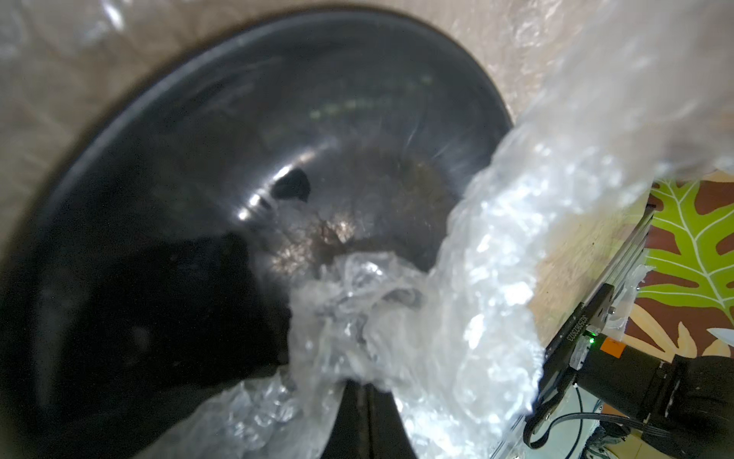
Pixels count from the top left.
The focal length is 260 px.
The actual distance between the black plate seen at (198, 159) and the surface at (291, 208) is close to 2.8 cm.
The actual distance between the surface at (65, 187) and the surface at (532, 415) is close to 36.3 cm.
The actual distance between the surface at (161, 230) and the surface at (190, 190) is close to 1.2 cm.
The actual distance between the surface at (590, 264) and the surface at (236, 168) is close to 34.8 cm.
When the surface at (236, 168) and the surface at (590, 264) are compared by distance to the camera, the closer is the surface at (236, 168).
From the viewpoint of this photo, the black plate seen at (198, 159) is 6.1 cm away.
Along the camera's viewing axis, the surface at (65, 187) is 4.6 cm out.
In camera coordinates, the surface at (190, 190) has a depth of 6.4 cm.
